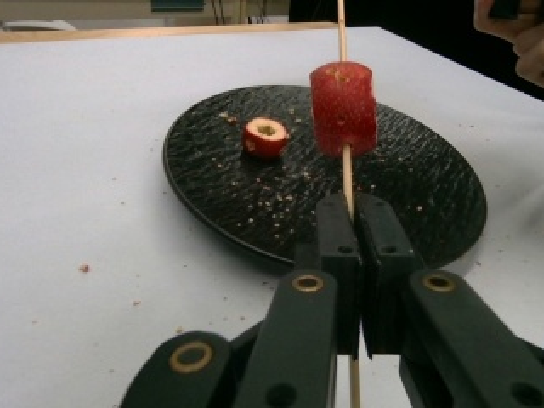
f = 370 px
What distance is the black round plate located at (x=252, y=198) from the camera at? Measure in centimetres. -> 21.2cm.
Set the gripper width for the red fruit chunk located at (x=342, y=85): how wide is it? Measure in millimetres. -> 18mm.
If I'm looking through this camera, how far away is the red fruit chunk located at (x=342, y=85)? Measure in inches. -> 4.0in.
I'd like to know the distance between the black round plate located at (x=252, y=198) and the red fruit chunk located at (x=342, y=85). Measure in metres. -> 0.123m.
